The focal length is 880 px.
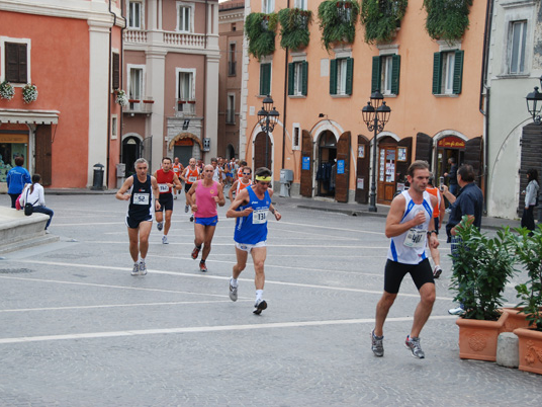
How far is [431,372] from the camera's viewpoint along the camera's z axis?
8.05 m

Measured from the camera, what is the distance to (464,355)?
8551 millimetres

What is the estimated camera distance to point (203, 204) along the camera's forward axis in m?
14.8

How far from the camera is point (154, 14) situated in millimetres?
51400

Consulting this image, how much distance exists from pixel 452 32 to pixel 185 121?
25758 mm

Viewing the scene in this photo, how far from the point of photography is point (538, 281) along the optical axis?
8418 mm

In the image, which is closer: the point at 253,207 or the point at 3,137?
the point at 253,207

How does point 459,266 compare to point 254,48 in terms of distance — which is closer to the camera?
point 459,266

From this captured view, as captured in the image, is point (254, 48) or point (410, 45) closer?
point (410, 45)

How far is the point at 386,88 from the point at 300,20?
6420 mm

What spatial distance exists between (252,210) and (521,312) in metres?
3.95

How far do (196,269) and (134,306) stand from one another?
3696mm

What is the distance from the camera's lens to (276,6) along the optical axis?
134 feet

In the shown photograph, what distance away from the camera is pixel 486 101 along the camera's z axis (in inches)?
1137

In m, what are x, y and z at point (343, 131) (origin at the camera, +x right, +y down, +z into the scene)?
(3.03, -3.03, 36.72)

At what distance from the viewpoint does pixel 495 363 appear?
332 inches

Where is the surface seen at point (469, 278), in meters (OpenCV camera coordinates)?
(1.96, 0.75, 8.68)

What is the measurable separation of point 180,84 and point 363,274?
39717 mm

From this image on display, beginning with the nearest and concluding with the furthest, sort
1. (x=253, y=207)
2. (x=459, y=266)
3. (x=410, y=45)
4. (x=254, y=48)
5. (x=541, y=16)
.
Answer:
1. (x=459, y=266)
2. (x=253, y=207)
3. (x=541, y=16)
4. (x=410, y=45)
5. (x=254, y=48)

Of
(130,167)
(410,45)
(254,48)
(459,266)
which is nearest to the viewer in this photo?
(459,266)

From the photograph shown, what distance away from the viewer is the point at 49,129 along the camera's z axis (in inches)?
1517

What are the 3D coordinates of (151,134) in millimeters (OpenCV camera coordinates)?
(-7164, -4141, 52303)

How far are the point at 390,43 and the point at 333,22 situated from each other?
3499mm
